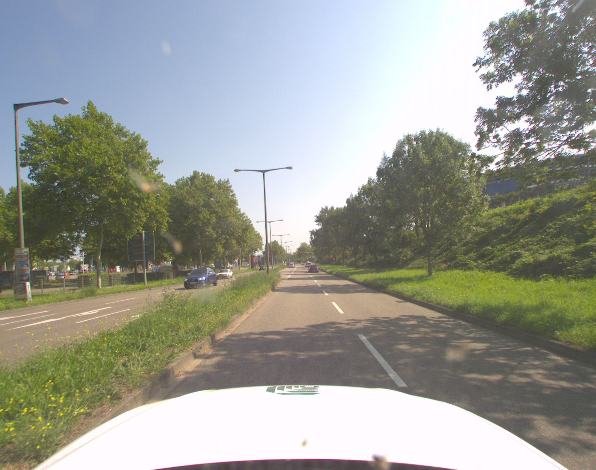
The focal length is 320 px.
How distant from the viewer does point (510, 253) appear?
18550 millimetres

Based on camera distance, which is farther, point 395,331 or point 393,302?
point 393,302

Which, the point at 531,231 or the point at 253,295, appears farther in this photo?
the point at 531,231

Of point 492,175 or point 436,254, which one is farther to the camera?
point 436,254

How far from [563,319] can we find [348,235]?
30.6 m

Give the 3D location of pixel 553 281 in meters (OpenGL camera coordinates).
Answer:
(9.50, -1.74, -12.26)

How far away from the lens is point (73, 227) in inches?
928

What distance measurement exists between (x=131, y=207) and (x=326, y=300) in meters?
15.8

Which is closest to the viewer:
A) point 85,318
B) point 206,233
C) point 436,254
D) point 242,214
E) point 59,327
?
point 59,327

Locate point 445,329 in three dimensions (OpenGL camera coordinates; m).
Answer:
(3.30, -2.11, -7.23)

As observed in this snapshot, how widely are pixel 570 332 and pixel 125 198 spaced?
2231 centimetres

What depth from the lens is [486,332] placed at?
6.87 m

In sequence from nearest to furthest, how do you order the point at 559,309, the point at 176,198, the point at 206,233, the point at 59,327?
the point at 559,309
the point at 59,327
the point at 206,233
the point at 176,198

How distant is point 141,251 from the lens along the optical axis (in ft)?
98.2

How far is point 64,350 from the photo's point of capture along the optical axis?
4305mm

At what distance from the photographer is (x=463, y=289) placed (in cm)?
1312

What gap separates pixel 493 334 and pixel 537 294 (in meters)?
4.97

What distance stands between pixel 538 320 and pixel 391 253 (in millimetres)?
35528

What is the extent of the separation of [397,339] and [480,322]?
9.35ft

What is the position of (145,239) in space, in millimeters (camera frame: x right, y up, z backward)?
(-14430, -505, -29974)

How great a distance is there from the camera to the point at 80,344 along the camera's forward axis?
15.5 feet

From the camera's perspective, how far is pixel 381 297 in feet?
46.4

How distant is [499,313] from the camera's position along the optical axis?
7528mm
